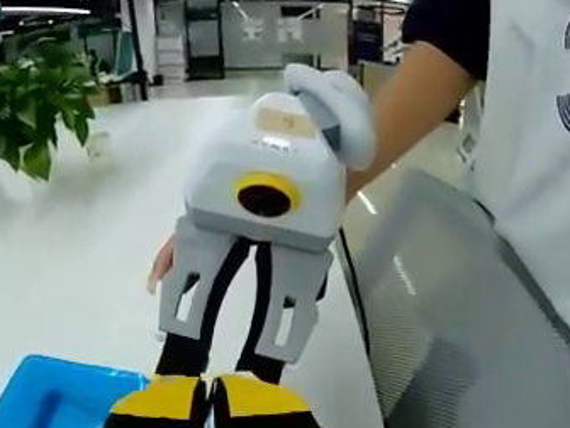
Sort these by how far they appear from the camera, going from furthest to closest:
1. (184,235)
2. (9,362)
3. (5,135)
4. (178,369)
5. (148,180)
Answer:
(148,180)
(5,135)
(9,362)
(184,235)
(178,369)

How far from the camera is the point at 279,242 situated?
0.18m

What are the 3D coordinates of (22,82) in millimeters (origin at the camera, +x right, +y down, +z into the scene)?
(-481, -259, 512)

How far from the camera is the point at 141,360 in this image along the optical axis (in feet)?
1.04

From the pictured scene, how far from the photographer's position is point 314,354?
0.35m

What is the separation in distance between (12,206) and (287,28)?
18.795ft

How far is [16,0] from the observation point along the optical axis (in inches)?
132.47

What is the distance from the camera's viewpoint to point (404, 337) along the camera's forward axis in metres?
0.36

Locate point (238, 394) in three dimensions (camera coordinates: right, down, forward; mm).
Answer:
(-12, 54, 98)

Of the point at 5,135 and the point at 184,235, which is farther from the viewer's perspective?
the point at 5,135

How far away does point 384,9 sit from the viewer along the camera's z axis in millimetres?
5516

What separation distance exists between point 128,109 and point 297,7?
483.9cm

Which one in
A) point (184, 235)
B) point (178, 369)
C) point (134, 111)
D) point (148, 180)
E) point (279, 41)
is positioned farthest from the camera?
point (279, 41)

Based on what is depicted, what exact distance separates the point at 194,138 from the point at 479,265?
908 mm

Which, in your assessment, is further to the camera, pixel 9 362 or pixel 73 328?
pixel 73 328

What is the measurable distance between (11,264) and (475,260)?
618 millimetres

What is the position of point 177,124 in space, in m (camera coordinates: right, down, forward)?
(-0.379, -0.324, 1.221)

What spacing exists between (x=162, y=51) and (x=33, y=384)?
594.8 centimetres

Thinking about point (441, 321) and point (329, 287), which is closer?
point (441, 321)

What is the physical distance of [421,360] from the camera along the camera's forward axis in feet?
1.09

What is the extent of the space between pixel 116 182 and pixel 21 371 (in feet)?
1.87

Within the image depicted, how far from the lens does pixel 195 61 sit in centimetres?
539.5

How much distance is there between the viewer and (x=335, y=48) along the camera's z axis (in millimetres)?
5678
